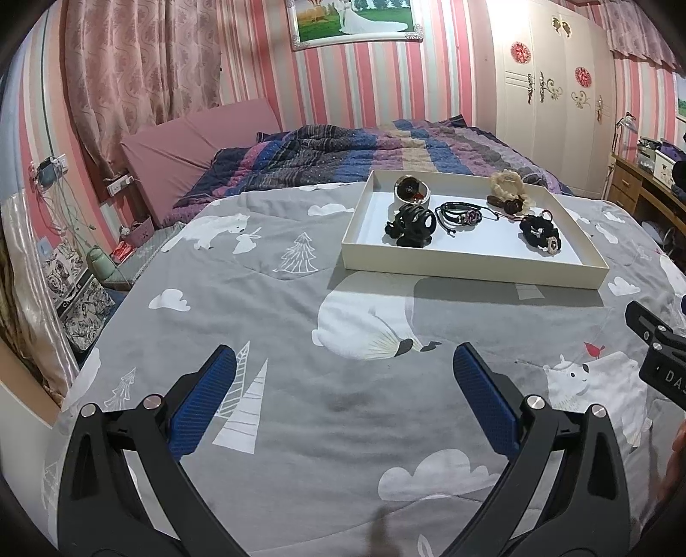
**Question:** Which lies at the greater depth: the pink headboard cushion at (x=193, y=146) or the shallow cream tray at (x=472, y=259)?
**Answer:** pink headboard cushion

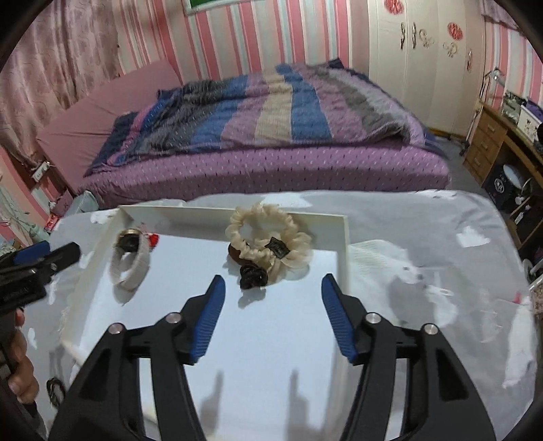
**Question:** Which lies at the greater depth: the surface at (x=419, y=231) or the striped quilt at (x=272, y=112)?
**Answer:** striped quilt at (x=272, y=112)

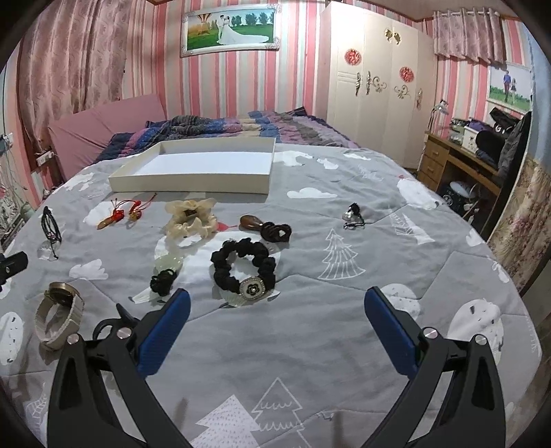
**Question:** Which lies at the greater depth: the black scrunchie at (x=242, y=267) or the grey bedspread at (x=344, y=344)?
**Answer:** black scrunchie

